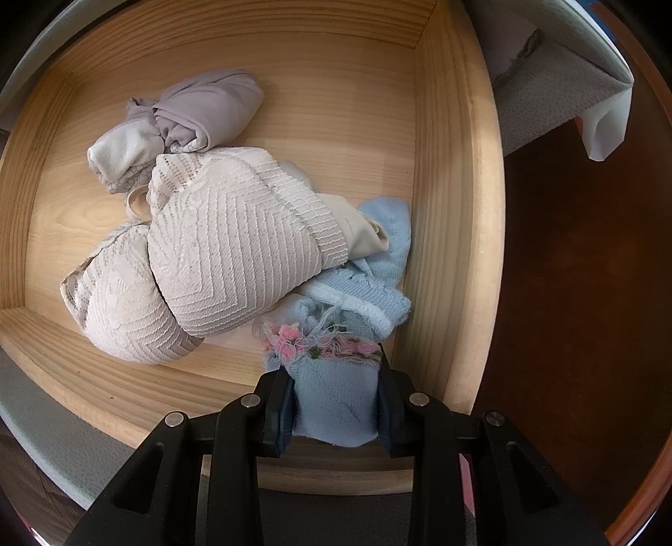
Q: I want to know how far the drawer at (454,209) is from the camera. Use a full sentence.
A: From where the picture was taken, the drawer at (454,209) is about 11.0 cm away.
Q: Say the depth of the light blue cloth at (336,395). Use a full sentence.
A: Measured from the camera, the light blue cloth at (336,395) is 8.7 cm away.
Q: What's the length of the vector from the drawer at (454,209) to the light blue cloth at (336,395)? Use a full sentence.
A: Measured in 3D, the distance from the drawer at (454,209) to the light blue cloth at (336,395) is 9.6 cm.
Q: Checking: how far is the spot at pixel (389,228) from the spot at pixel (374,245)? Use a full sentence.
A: Measured in 3D, the distance from the spot at pixel (389,228) to the spot at pixel (374,245) is 2.4 cm.
